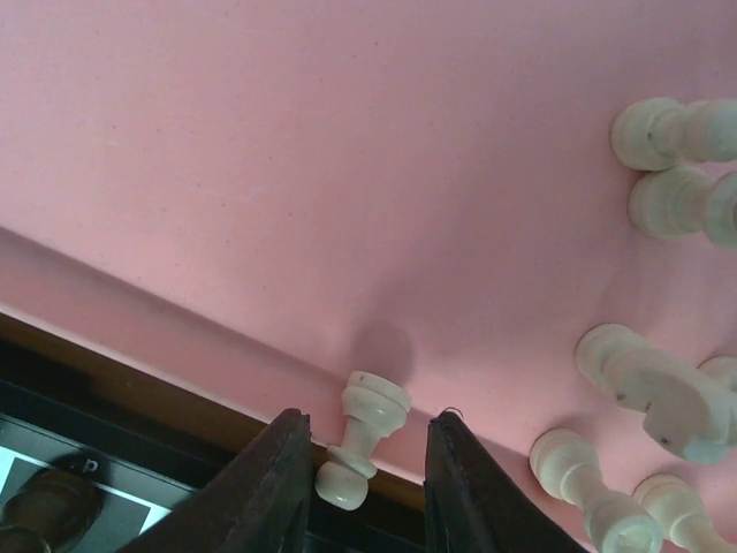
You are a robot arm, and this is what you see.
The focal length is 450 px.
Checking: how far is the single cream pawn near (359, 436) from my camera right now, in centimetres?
Approx. 9.7 cm

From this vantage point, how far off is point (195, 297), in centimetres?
Approx. 10.6 cm

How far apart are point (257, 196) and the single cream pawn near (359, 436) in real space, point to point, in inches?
Approx. 2.3 in

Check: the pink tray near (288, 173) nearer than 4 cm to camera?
No

